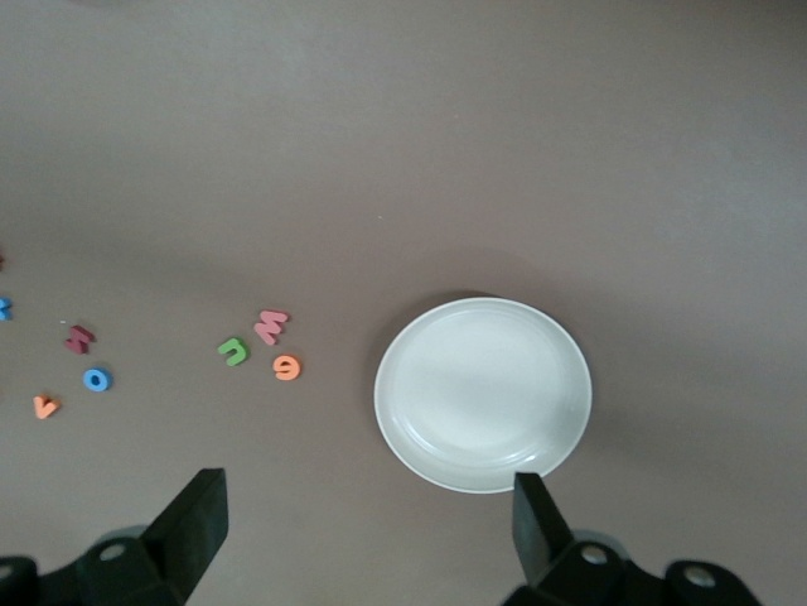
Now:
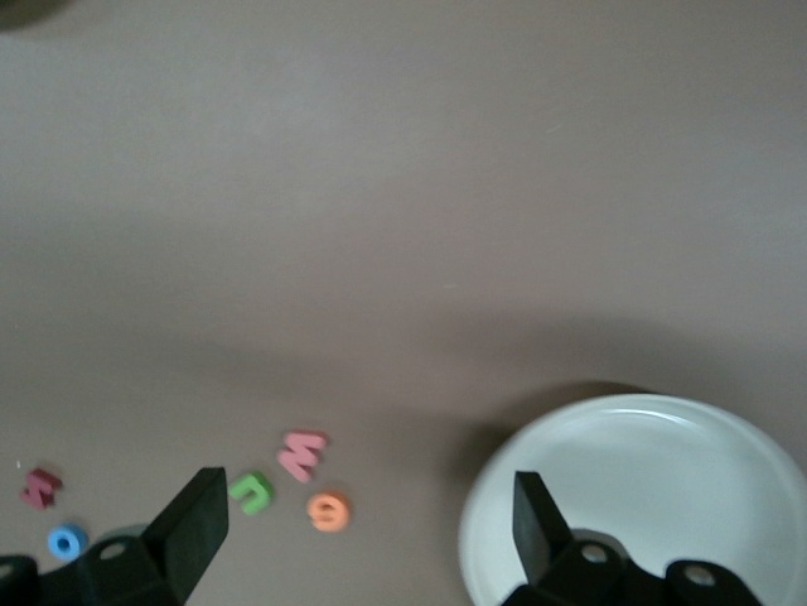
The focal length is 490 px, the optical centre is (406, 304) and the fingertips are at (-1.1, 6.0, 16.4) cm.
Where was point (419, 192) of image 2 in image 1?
[362, 150]
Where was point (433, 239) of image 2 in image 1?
[369, 184]
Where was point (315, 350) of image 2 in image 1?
[284, 255]
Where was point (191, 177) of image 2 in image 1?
[202, 123]
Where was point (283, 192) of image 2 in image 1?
[267, 141]
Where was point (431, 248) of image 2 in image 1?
[368, 190]
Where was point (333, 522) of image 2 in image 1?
[289, 373]
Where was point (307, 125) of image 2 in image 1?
[289, 94]
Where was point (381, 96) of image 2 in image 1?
[342, 78]
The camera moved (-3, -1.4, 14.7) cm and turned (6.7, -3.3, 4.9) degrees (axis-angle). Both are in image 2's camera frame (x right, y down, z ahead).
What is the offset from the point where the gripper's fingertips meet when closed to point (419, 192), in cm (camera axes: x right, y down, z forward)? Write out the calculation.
In image 1: (362, 150)
Lens distortion: small
With the camera's turn undone = (362, 150) rotated by (-6.7, 3.3, -4.9) degrees = (381, 214)
Parallax in x = 381 − 419 = -38 px
Pixels from centre = 381 − 406 = -25 px
Depth = (focal length × move right − pixels from centre × move ahead) ÷ parallax = (490 × (-3) − (-25) × 14.7) ÷ (-38) = (-1470 − (-367.5)) ÷ (-38) = -1102.5 ÷ (-38) = 29.0 cm
Right of the camera = (x − centre x) × depth ÷ focal length = (419 − 406) × 29.0 ÷ 490 = 0.8 cm
Down from the camera = (y − centre y) × depth ÷ focal length = (192 − 304) × 29.0 ÷ 490 = -6.6 cm
Offset = (right, down, depth) − fingertips = (0.8, -6.6, 29.0) − (-1.1, 6.0, 16.4) = (1.9, -12.6, 12.6) cm
Between the fingers? no
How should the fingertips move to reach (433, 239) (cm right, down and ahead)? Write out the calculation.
In image 1: (369, 184)
Lens distortion: small
With the camera's turn undone = (369, 184) rotated by (-6.7, 3.3, -4.9) degrees = (390, 246)
Parallax in x = 390 − 433 = -43 px
Pixels from centre = 390 − 406 = -16 px
Depth = (focal length × move right − pixels from centre × move ahead) ÷ parallax = (490 × (-3) − (-16) × 14.7) ÷ (-43) = (-1470 − (-235.2)) ÷ (-43) = -1234.8 ÷ (-43) = 28.7 cm
Right of the camera = (x − centre x) × depth ÷ focal length = (433 − 406) × 28.7 ÷ 490 = 1.6 cm
Down from the camera = (y − centre y) × depth ÷ focal length = (239 − 304) × 28.7 ÷ 490 = -3.8 cm
Offset = (right, down, depth) − fingertips = (1.6, -3.8, 28.7) − (-1.1, 6.0, 16.4) = (2.7, -9.8, 12.3) cm
Between the fingers? no
